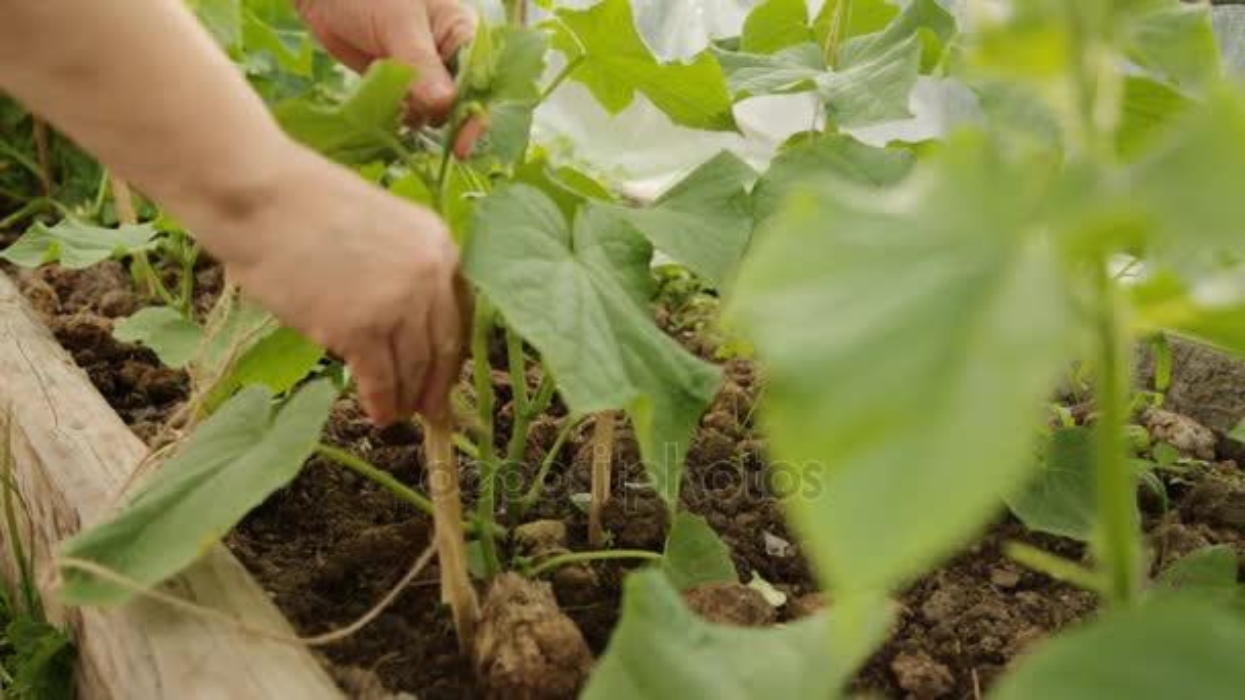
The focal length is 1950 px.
Q1. Report the longest visible dimension of the large cucumber leaf @ x=908, y=357. Report lengths in centimeters.
A1. The real-world length of the large cucumber leaf @ x=908, y=357 comes to approximately 15.7 centimetres.

Q2. Estimate the large cucumber leaf @ x=908, y=357's real width, not how big it looks in the image. Report lengths in centimeters.
A2. The physical width of the large cucumber leaf @ x=908, y=357 comes out to 11.0 centimetres.

Q3. Can I get the width of the plant stem @ x=1114, y=457? Report lengths in centimeters.
A3. To fit around the plant stem @ x=1114, y=457, the fingers should spread 1.1 centimetres.

Q4. Between the plant stem @ x=1114, y=457 and the large cucumber leaf @ x=908, y=357, how far is it? Report lengths in centimeters.
A4. The vector from the large cucumber leaf @ x=908, y=357 to the plant stem @ x=1114, y=457 has a length of 12.8 centimetres.

Q5. which of the wooden stake @ x=449, y=529 and the large cucumber leaf @ x=908, y=357 does the camera see from farther away
A5. In terms of distance to the camera, between the wooden stake @ x=449, y=529 and the large cucumber leaf @ x=908, y=357 the larger belongs to the wooden stake.

Q6. How much distance separates the camera from the plant stem @ x=1114, y=457? Report lengths in centimeters.
A6. Along the camera's viewing axis, the plant stem @ x=1114, y=457 is 74.4 centimetres out.

